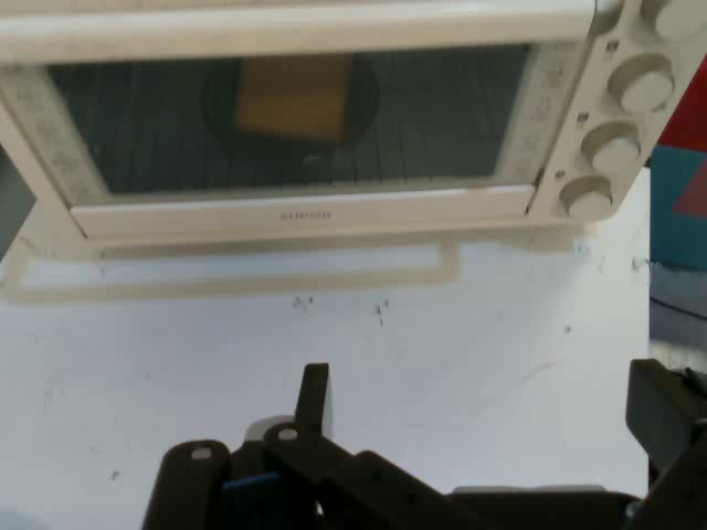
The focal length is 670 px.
### What's the camera's distance to point (25,214)?
664 mm

### Estimate depth: point (474,34).
359 mm

### Which is closer to the camera if you compare point (682,149) and point (624,151)?
point (624,151)

### How far is point (25,165) from where the picture was taken?
511 mm

### How far is point (563,169) from where the picture was taken?
544 mm

### Compute the depth of point (633,341) in camera coordinates.
588 mm

### Between point (633,341) and point (25,165), what's the distance?
518 mm

